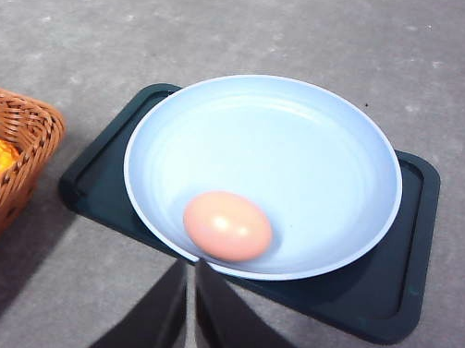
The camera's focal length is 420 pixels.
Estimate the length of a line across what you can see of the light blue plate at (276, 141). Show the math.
Actual size ≈ 19.2 cm
Edge pixels: (125, 177), (400, 177)
Size in pixels = 400 - 125 = 275 px
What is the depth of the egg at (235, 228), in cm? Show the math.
Actual size ≈ 5.7 cm
Edge pixels: (184, 212), (270, 240)
Size in pixels = √((270 - 184)² + (240 - 212)²) = 90 px
Distance from the camera = focal length · actual size / size in pixels = 420 · 5.7 / 90 = 26.6 cm
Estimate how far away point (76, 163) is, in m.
0.340
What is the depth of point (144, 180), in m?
0.314
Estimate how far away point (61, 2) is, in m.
0.539
